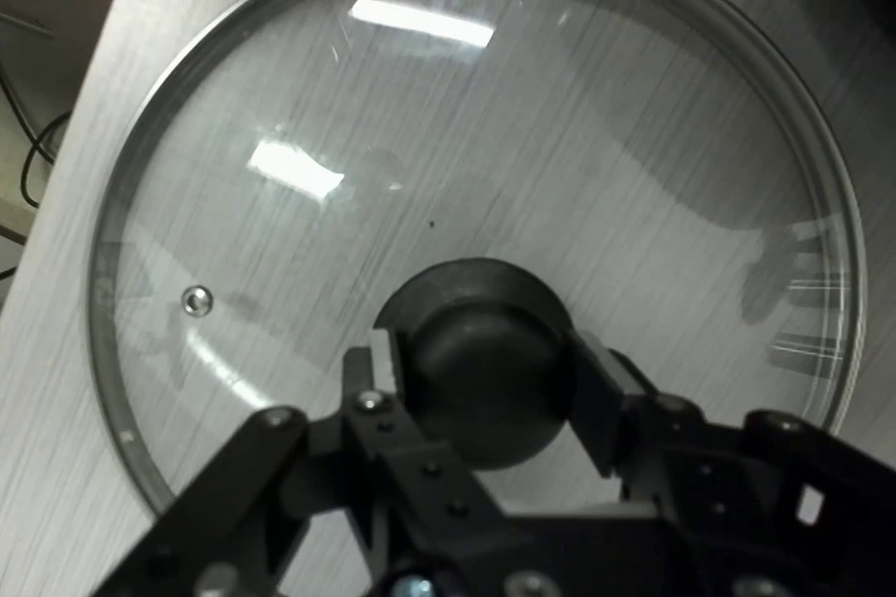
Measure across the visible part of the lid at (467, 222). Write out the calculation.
True span: about 23.7 cm
Edge pixels: (92, 269), (847, 176)
Span in pixels = sqrt((847 - 92)^2 + (269 - 176)^2) = 761 px
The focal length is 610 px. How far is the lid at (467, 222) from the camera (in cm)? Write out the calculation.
Depth = focal length * true span / span in pixels = 610 * 23.7 / 761 = 19.0 cm
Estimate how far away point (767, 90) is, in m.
0.18
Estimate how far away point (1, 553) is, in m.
0.23
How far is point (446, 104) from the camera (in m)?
0.19
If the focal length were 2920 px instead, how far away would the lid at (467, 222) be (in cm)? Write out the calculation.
Depth = focal length * true span / span in pixels = 2920 * 23.7 / 761 = 90.9 cm
